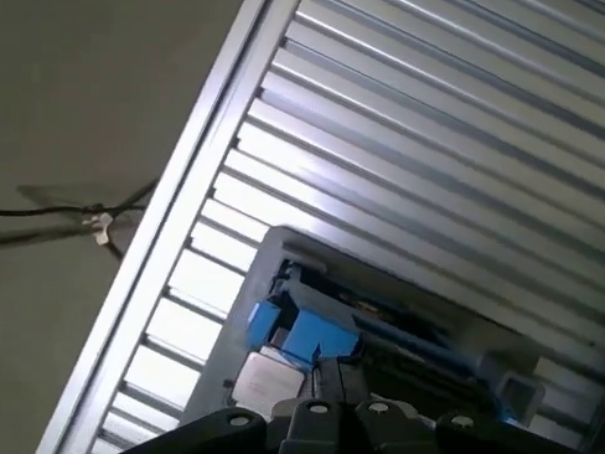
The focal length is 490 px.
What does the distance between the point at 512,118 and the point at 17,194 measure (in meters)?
1.102

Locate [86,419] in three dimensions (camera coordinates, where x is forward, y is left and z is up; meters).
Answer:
(0.359, 0.160, -0.143)

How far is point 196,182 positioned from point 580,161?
27.7cm

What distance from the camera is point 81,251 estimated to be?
1.130 metres

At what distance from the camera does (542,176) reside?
1.156 feet

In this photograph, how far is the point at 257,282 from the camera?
1.137 feet

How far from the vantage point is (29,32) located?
1098 millimetres

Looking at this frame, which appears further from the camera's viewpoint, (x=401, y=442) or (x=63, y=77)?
(x=63, y=77)

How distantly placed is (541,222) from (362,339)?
8.47 inches

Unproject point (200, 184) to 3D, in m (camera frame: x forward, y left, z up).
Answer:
(0.355, 0.074, 0.031)

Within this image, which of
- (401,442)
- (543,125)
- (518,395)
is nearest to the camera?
(401,442)

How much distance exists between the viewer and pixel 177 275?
1.171ft

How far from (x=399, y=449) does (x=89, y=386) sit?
1.081 ft

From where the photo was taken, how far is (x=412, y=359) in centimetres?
20.9

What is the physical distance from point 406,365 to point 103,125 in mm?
1058

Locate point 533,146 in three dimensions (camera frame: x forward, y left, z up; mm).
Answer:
(352, -166, 57)

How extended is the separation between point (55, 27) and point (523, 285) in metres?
1.145

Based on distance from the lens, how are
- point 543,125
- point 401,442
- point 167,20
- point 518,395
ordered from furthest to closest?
point 167,20, point 543,125, point 518,395, point 401,442

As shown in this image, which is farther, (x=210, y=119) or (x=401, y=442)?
(x=210, y=119)

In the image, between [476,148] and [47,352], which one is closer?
[476,148]

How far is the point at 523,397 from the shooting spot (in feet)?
1.049

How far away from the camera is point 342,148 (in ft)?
1.164

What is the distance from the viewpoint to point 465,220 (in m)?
0.354
